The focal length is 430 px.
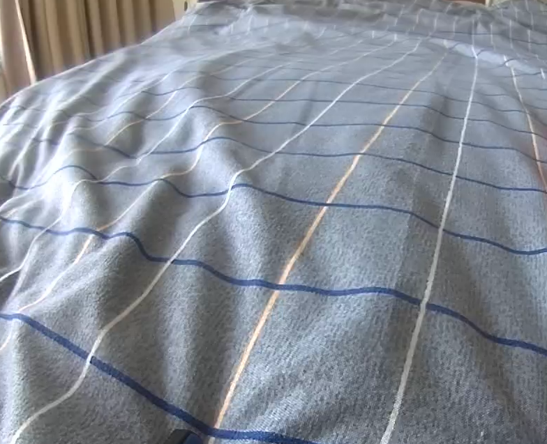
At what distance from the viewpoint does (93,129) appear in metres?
0.338

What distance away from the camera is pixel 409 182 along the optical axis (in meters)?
0.198

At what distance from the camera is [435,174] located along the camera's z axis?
20.5 centimetres

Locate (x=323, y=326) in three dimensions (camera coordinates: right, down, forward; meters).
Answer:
(0.014, 0.030, 0.120)

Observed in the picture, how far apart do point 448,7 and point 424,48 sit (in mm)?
677

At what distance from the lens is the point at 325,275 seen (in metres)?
0.141

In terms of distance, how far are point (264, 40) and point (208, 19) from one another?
1.215 feet

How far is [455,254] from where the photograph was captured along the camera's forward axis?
0.146 m

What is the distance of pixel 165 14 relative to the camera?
2.163 m

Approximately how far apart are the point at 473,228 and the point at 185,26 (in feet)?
3.401

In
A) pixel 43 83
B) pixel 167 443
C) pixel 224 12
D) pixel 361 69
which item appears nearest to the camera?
pixel 167 443

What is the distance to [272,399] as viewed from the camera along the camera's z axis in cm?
10.1

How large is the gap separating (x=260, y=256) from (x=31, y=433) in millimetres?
98

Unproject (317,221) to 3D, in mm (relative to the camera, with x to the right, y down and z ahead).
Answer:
(18, 0, 173)

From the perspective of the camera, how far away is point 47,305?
0.147 meters

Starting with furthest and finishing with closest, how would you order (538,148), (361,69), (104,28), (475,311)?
1. (104,28)
2. (361,69)
3. (538,148)
4. (475,311)

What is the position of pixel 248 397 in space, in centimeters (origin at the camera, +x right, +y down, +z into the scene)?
(-0.8, 4.4, 10.4)

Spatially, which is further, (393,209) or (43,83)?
(43,83)

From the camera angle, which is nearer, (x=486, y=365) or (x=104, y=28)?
(x=486, y=365)

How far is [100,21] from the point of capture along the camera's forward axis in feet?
5.899

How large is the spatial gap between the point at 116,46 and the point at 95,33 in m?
0.152

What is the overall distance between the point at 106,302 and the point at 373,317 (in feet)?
0.304

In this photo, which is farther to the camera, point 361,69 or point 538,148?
point 361,69
